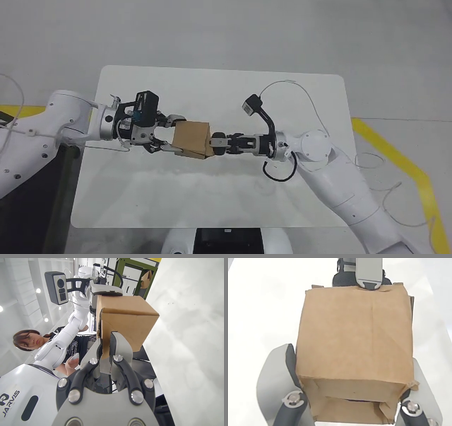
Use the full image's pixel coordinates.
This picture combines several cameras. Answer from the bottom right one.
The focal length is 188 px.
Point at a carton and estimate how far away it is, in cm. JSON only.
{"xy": [354, 340], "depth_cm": 11.0}
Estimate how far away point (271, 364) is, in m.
0.10
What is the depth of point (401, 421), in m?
0.09
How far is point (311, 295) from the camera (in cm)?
12.9
